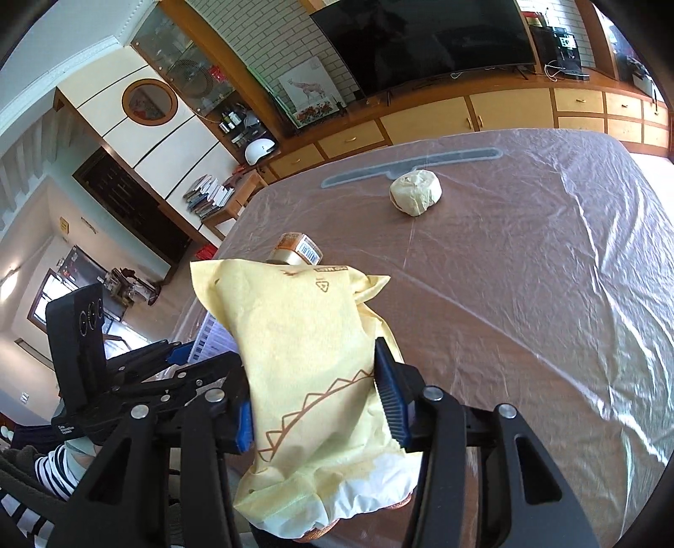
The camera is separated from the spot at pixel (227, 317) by 9cm.
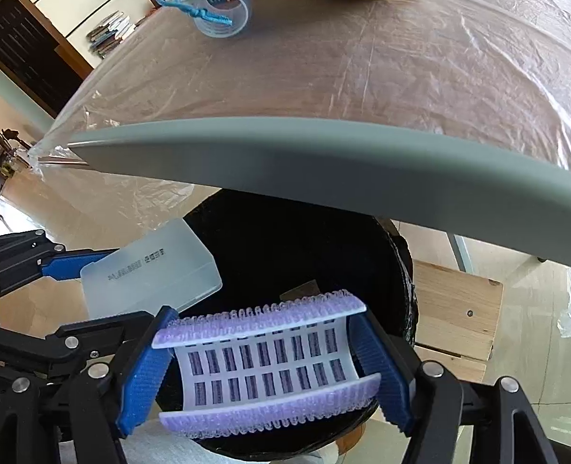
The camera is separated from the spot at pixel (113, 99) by 20cm.
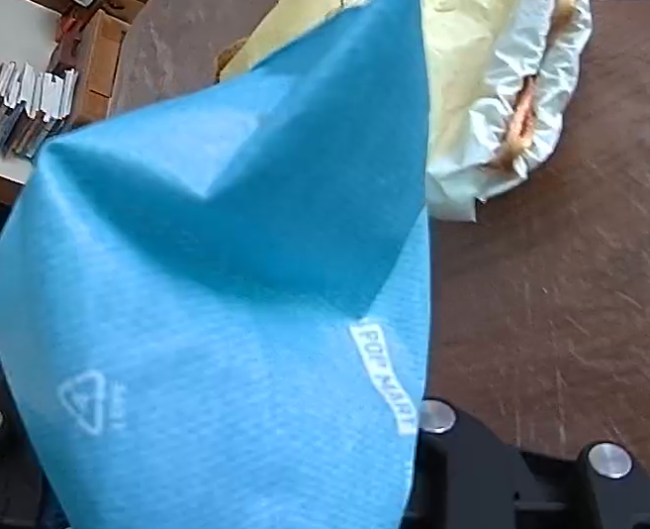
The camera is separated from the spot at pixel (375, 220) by 8cm.
